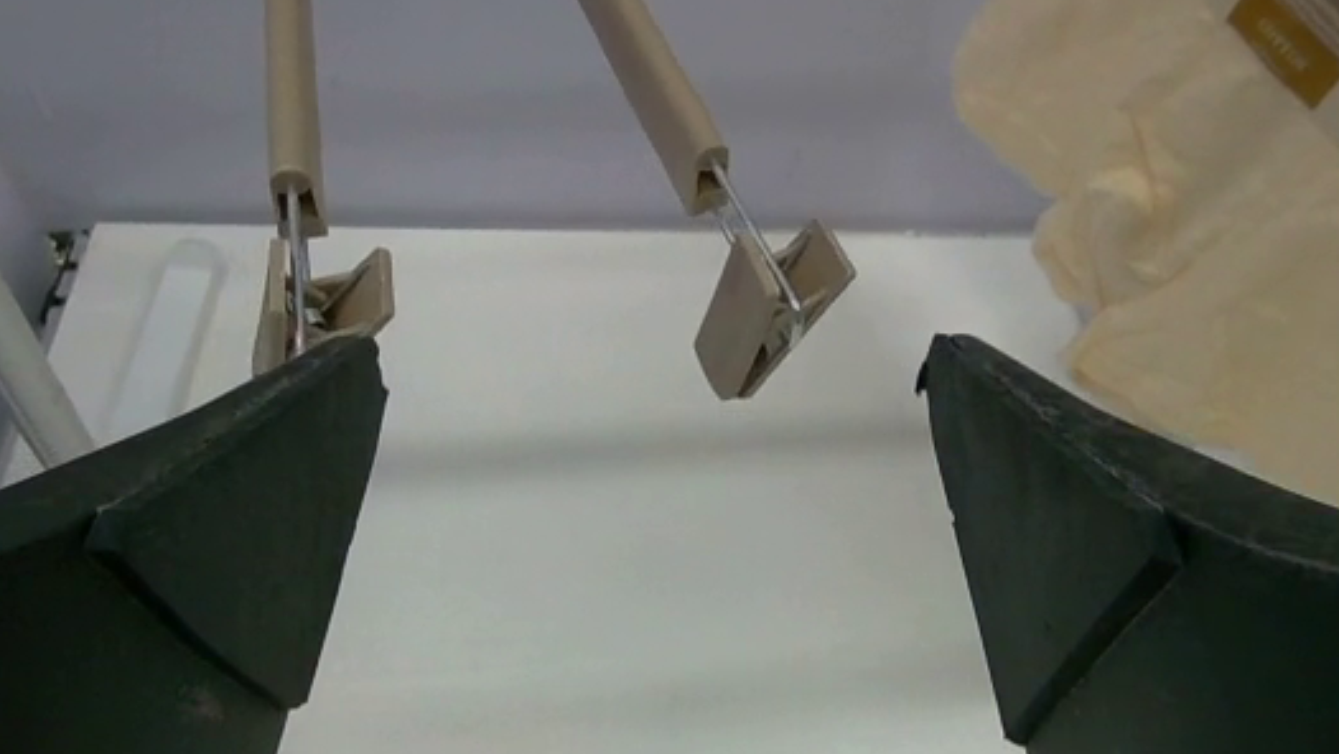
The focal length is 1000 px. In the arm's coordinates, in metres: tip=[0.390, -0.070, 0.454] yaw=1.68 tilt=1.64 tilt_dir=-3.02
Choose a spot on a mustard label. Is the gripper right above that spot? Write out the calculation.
Mustard label: at (1309, 70)
Spot straight below the gripper: below the picture
Offset right in the picture ≈ 0.272 m
Offset up in the picture ≈ 0.234 m
Picture right, in the arm's axes = (cos(yaw), sin(yaw)) = (cos(1.68), sin(1.68)) = (-0.109, 0.994)
Picture up, in the arm's axes = (-sin(yaw), cos(yaw)) = (-0.994, -0.109)
Move = offset right × picture right + offset up × picture up = 0.272 × (-0.109, 0.994) + 0.234 × (-0.994, -0.109) = (-0.262, 0.245) m
Goal = tip + move = (0.390, -0.070) + (-0.262, 0.245) = (0.128, 0.175) m
Distance to move = √((-0.262)² + 0.245²) = 0.359 m
Lined up (within 0.02 m)? 0.359 ≥ 0.02, so no
